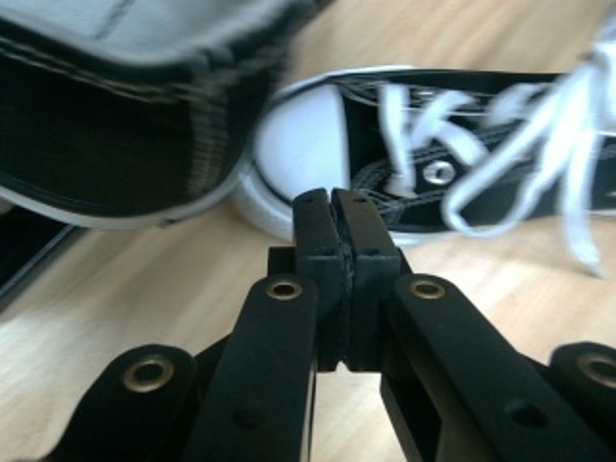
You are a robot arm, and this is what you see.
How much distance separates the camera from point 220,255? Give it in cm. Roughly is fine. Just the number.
21
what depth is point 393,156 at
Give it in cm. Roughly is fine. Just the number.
18
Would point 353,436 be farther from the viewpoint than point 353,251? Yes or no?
Yes
